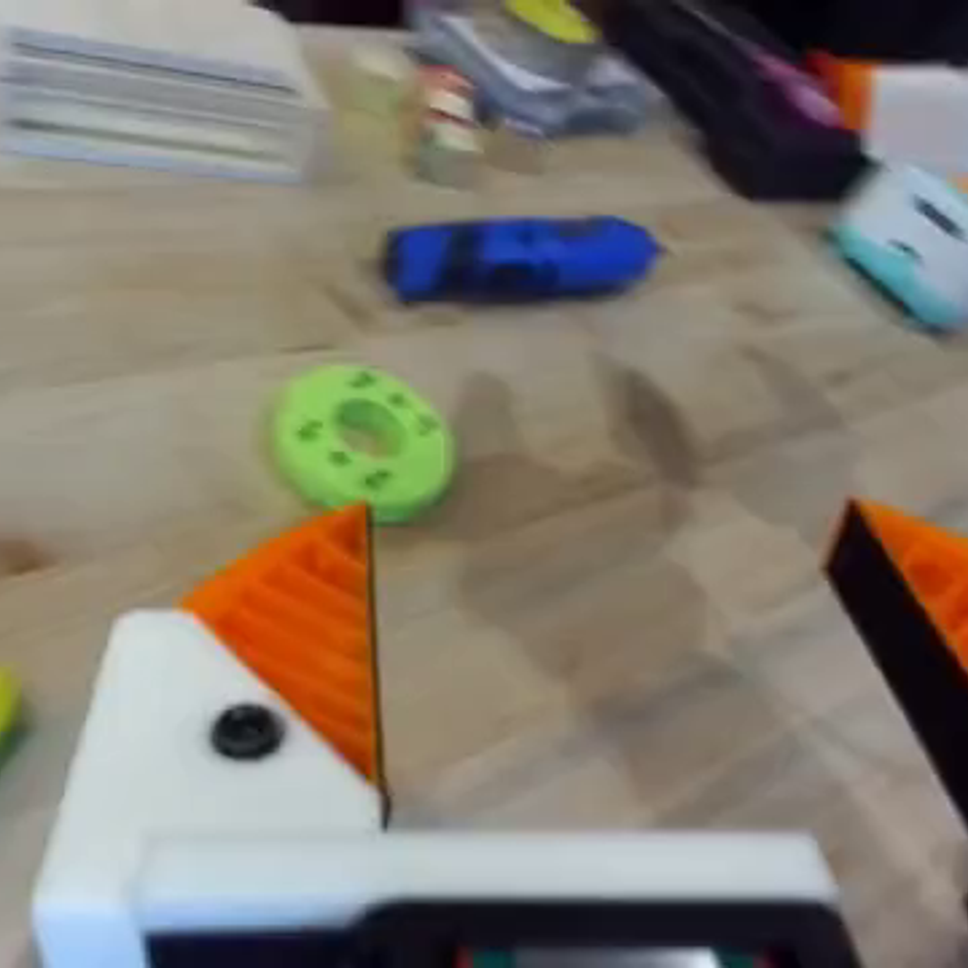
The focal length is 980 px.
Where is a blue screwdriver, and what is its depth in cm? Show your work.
Position in the image: (498, 259)
Edge pixels: (520, 218), (522, 299)
Size in pixels = √((522 − 520)² + (299 − 218)²) = 81 px
Real size ≈ 4.8 cm
Distance = focal length × real size / size in pixels = 980 × 4.8 / 81 = 58.1 cm
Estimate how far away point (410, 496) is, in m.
0.454
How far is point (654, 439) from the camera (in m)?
0.580
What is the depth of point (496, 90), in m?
0.729
